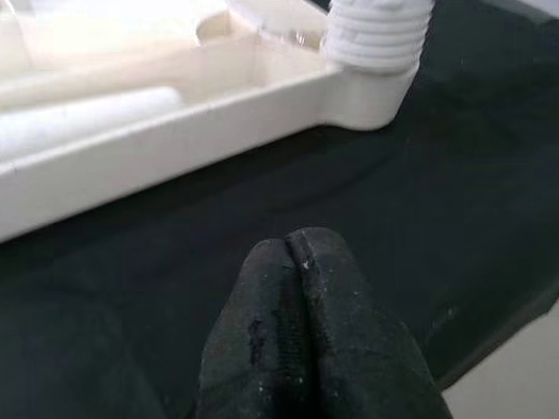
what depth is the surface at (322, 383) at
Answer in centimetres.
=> 6.0 cm.
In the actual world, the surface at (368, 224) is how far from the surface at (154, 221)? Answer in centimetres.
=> 10.4 cm.
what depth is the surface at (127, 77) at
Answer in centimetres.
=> 21.9 cm.
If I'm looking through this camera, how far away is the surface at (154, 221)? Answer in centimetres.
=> 20.2 cm.
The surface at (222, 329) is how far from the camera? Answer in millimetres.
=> 68 mm.
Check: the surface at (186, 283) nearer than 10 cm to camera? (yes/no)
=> No.
